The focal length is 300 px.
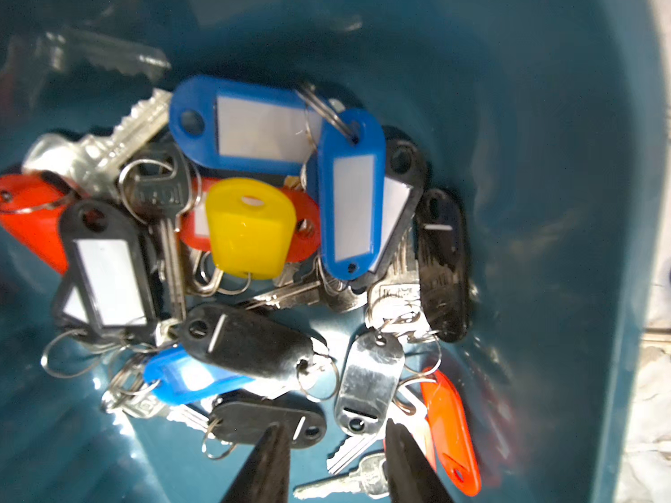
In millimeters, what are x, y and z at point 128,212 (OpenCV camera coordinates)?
(-65, -11, 97)

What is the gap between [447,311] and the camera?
0.098m

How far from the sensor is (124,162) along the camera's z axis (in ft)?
0.306

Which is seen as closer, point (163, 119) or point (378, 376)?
point (163, 119)

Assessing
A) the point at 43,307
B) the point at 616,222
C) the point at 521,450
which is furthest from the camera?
the point at 43,307

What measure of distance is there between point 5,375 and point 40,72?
87mm

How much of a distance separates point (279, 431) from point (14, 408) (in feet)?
0.282

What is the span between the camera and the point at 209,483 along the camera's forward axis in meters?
0.135

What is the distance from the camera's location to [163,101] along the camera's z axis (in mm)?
89

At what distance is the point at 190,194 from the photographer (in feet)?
0.306

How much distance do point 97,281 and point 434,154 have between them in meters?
0.111

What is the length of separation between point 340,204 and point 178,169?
50 mm

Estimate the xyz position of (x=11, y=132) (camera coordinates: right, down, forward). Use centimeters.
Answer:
(-9.7, -3.3, 9.4)

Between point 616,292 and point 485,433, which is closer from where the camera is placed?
point 616,292

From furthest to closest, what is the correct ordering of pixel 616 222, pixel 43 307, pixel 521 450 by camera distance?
pixel 43 307 > pixel 521 450 > pixel 616 222

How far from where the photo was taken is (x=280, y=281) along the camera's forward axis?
0.351 ft

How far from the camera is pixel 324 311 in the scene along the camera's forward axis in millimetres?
115

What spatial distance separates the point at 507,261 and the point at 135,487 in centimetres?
16.9

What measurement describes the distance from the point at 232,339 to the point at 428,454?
9.7 cm

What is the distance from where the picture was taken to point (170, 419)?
122 millimetres

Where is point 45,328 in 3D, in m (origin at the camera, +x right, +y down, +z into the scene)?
(-0.100, 0.025, 0.104)

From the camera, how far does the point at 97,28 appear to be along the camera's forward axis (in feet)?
0.294
